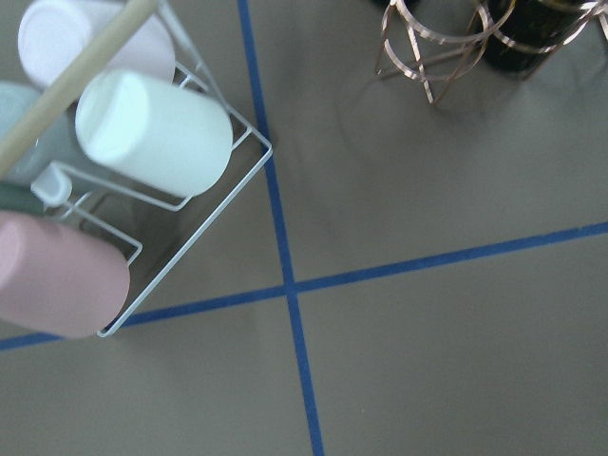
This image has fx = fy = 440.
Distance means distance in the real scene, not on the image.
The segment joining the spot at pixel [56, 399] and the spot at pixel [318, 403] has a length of 0.235 metres.
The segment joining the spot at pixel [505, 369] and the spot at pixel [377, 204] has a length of 0.182 metres.
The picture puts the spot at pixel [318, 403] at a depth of 0.388 metres.
